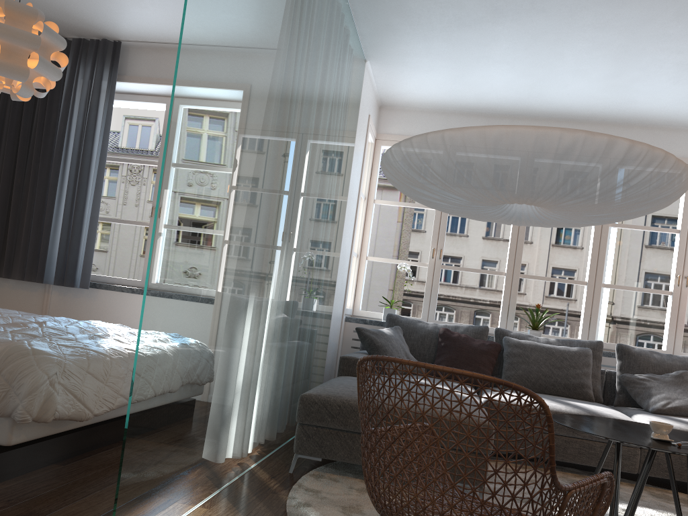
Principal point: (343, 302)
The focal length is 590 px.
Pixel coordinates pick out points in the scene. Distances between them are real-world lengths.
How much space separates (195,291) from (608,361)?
3843 millimetres

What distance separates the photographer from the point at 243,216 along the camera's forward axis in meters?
2.42

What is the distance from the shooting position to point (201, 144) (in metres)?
1.96

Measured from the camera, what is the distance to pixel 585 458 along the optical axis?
365 cm

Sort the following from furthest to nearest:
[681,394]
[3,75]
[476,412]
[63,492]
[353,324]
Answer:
1. [353,324]
2. [681,394]
3. [3,75]
4. [476,412]
5. [63,492]

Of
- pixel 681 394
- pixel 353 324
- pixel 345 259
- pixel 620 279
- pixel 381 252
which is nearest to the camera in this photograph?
pixel 681 394

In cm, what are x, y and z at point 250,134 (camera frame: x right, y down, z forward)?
(-37, -67, 238)

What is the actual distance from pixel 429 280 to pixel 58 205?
10.5 ft

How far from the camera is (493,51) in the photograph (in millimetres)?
4160

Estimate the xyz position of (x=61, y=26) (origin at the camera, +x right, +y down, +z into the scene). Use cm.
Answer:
(-224, -219, 470)

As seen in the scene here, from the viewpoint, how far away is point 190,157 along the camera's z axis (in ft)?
6.20

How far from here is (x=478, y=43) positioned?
13.4 feet

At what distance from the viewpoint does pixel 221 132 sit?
210 cm

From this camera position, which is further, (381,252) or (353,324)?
(381,252)

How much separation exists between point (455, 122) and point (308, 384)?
2.87m

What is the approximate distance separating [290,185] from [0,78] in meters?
2.02

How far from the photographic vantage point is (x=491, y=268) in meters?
59.2

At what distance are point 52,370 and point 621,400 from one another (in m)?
3.80

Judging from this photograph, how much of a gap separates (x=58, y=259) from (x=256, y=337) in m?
2.77

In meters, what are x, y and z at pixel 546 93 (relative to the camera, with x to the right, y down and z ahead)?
(1.62, -1.67, 4.74)

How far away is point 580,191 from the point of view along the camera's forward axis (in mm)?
2524

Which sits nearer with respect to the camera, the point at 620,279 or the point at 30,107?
the point at 30,107
